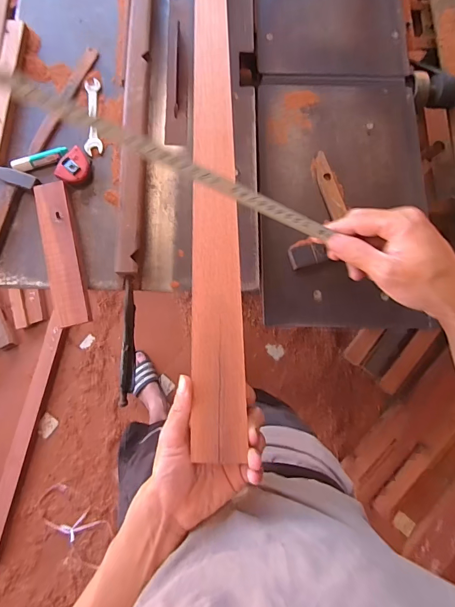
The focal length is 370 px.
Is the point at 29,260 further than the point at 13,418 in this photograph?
No

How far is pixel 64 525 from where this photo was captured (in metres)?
1.341

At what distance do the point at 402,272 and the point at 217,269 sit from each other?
0.591 feet

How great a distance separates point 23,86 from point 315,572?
82.0 cm

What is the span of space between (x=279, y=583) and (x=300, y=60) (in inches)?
32.32

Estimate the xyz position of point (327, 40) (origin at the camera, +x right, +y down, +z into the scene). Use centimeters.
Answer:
(21.2, -57.0, 72.0)

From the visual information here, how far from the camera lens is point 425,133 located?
113.8cm

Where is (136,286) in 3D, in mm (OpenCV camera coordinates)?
(-165, -40, 644)

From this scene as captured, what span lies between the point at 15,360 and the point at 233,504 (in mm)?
1201

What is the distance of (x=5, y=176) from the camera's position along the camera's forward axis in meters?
0.598

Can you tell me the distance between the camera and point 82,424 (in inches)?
53.85

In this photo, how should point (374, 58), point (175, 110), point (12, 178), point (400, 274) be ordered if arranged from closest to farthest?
point (400, 274) < point (12, 178) < point (175, 110) < point (374, 58)

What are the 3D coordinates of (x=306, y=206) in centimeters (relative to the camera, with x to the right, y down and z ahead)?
(14.7, -19.8, 70.9)

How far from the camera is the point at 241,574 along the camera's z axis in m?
0.342

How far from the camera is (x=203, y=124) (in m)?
0.461

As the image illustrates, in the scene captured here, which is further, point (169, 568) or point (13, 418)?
point (13, 418)

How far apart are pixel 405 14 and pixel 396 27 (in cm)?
8.1

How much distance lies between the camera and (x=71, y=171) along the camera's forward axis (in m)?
0.614

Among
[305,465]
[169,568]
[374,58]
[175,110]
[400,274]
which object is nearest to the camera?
[400,274]

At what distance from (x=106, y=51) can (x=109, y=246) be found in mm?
408

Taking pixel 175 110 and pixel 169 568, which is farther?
pixel 175 110

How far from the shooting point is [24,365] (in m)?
1.355

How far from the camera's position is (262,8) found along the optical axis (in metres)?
0.701
